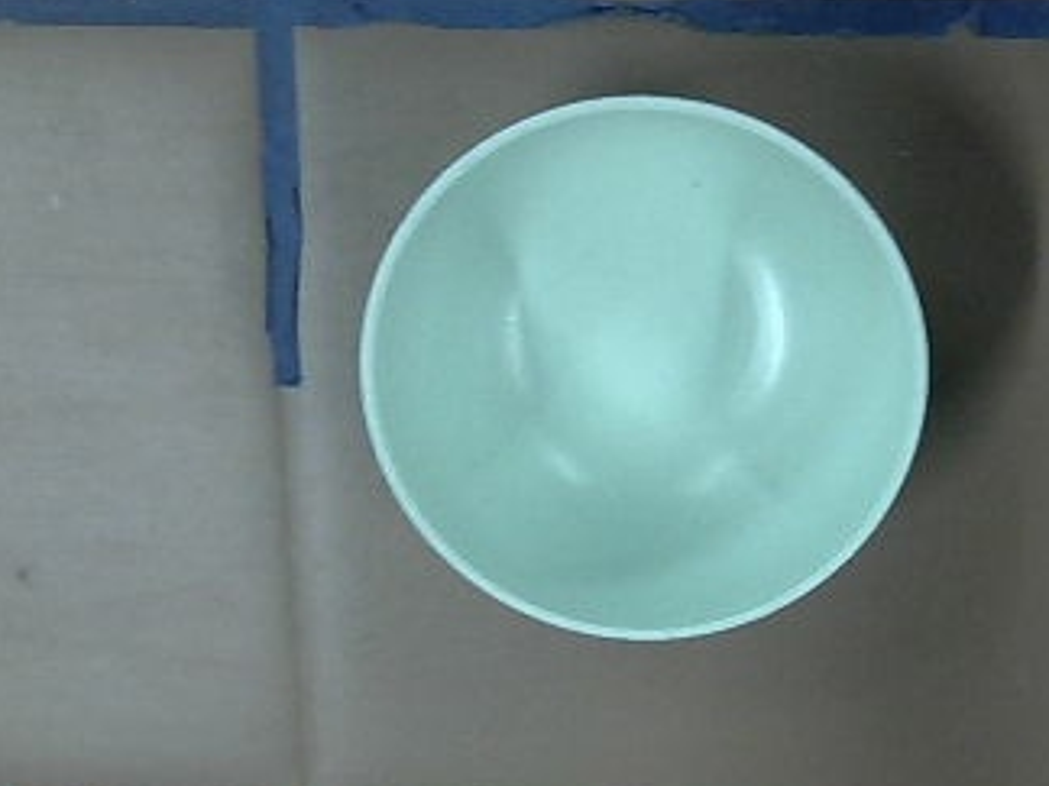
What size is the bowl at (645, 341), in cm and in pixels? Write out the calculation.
Real size ≈ 13.1 cm
Edge pixels: (360, 368), (927, 368)
Apparent size = 927 - 360 = 567 px
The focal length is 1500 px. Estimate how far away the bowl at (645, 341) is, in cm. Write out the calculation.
Depth = focal length × real size / apparent size = 1500 × 13.1 / 567 = 34.7 cm
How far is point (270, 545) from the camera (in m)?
0.402
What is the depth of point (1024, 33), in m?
0.356
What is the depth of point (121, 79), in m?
0.365
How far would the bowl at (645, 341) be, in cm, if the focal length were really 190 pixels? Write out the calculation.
Depth = focal length × real size / apparent size = 190 × 13.1 / 567 = 4.4 cm
